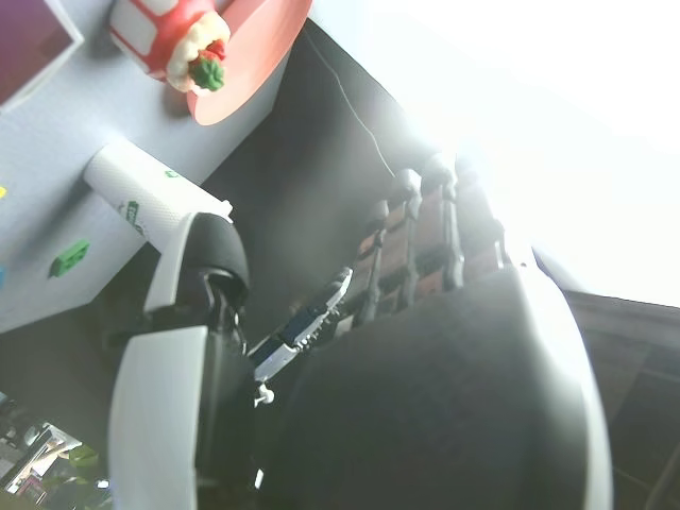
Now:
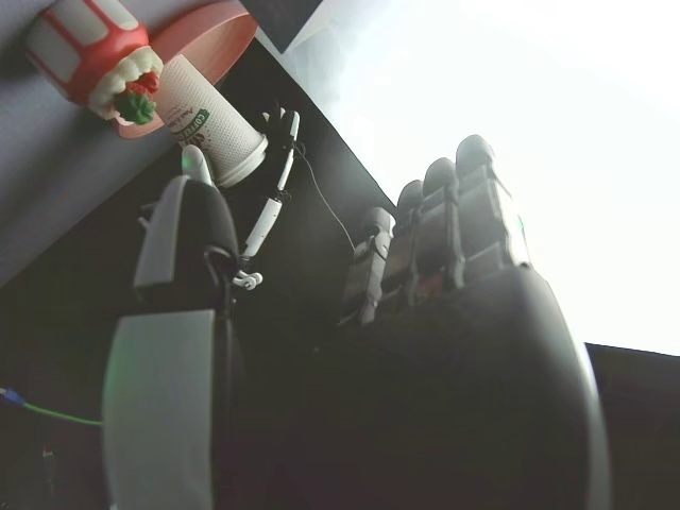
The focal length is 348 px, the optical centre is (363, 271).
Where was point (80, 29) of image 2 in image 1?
[154, 0]
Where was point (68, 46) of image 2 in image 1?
[145, 18]
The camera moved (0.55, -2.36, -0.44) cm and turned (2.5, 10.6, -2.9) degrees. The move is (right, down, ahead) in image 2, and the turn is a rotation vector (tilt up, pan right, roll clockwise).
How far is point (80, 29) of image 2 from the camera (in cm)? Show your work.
In image 1: (154, 0)
Lens distortion: too large to triangulate
Depth ≈ 18.0 cm
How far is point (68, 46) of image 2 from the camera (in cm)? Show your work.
In image 1: (145, 18)
Lens distortion: too large to triangulate
Depth ≈ 18.1 cm
